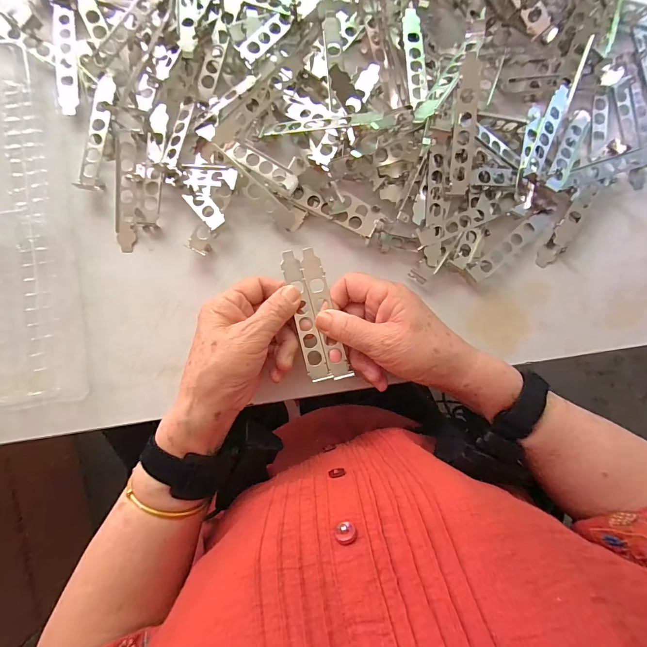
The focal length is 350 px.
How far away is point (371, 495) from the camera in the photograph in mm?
222

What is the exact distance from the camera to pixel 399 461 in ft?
0.84

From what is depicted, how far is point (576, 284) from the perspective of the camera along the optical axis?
1.194 ft

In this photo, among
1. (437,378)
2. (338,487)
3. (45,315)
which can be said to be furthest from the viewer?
(45,315)

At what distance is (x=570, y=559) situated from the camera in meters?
0.17

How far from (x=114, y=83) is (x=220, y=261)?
0.20 meters

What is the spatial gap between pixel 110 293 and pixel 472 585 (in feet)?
1.20

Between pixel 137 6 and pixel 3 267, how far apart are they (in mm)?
283

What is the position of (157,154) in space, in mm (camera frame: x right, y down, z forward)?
(-163, -166, 340)

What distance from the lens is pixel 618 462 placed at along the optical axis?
270mm

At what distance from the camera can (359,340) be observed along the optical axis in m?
0.28

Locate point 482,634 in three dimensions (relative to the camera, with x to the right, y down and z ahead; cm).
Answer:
(6.8, 13.3, 14.8)

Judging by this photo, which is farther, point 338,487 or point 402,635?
point 338,487

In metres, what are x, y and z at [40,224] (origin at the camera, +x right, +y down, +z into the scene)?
(-0.274, -0.096, 0.336)

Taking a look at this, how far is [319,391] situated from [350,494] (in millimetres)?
127

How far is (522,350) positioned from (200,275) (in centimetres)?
33.7

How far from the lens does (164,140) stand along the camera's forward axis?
341 mm

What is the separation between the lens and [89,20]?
13.59 inches

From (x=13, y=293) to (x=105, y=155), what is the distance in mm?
161

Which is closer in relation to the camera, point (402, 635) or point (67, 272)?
point (402, 635)

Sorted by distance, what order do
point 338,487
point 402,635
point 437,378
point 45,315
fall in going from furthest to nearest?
1. point 45,315
2. point 437,378
3. point 338,487
4. point 402,635

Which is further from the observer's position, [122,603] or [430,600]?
[122,603]

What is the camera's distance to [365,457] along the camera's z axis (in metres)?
0.28
